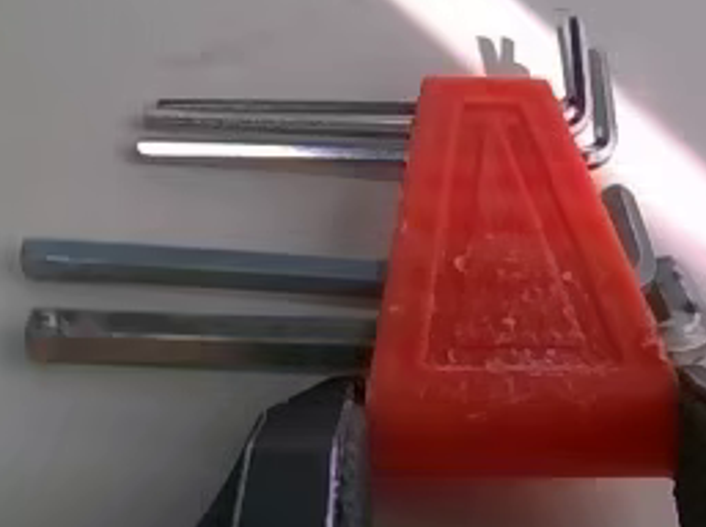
Determine the physical width of the hex key holder near 515,289.
=> 0.023 m
